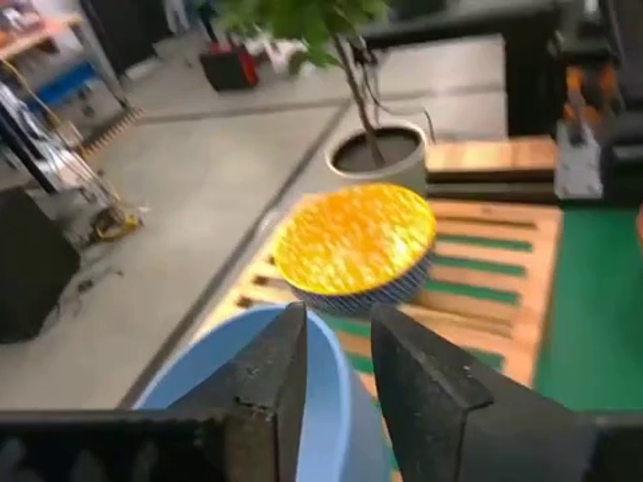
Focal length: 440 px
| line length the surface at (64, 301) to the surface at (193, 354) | 2387 mm |
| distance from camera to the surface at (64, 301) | 2225 mm |
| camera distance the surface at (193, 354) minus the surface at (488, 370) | 165 mm |
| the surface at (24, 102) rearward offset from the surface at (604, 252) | 2230 mm |
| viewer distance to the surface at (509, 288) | 318 mm |
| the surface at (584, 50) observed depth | 807 mm |
